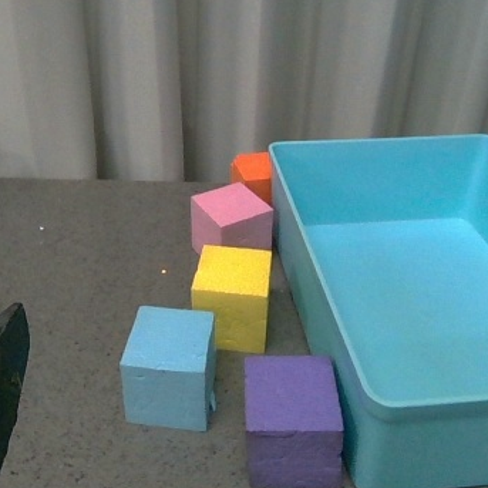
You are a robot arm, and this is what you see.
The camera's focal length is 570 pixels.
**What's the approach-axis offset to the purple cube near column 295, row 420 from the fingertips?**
Ignoring sideways offset, the purple cube near column 295, row 420 is ahead of the fingertips along the approach axis by 14.8 cm.

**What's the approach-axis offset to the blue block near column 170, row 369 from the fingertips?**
Ignoring sideways offset, the blue block near column 170, row 369 is ahead of the fingertips along the approach axis by 19.0 cm.

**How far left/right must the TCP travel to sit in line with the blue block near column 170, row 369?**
The horizontal offset in the image from the tool tip to the blue block near column 170, row 369 is 3.0 cm left.

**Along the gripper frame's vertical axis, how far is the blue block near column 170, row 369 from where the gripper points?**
The gripper's vertical error to the blue block near column 170, row 369, expressed in its own frame, is 22.0 cm down.

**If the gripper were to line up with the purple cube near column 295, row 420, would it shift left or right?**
To center on the purple cube near column 295, row 420, the arm must translate right.

